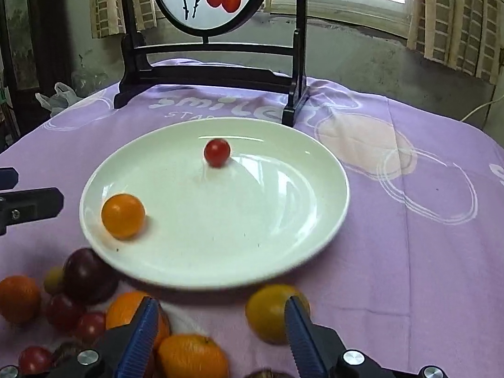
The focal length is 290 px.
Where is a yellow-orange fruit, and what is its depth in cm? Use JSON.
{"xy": [270, 313], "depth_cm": 16.8}
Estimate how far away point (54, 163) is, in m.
0.360
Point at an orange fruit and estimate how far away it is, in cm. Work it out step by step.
Position in the image: (122, 216)
Opposite edges: (109, 197), (138, 235)
Span in pixels = sqrt((138 - 109)^2 + (235 - 197)^2) = 48 px
True span: about 4.1 cm
Depth = focal length * true span / span in pixels = 290 * 4.1 / 48 = 24.8 cm
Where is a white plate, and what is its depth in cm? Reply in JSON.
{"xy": [290, 211], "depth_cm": 25.7}
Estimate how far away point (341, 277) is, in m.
0.213
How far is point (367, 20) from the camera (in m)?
0.687
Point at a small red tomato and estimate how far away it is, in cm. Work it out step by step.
Position in the image: (217, 152)
Opposite edges: (217, 138), (217, 168)
Span in pixels = 168 - 138 = 30 px
True span: about 3.3 cm
Depth = focal length * true span / span in pixels = 290 * 3.3 / 30 = 31.9 cm
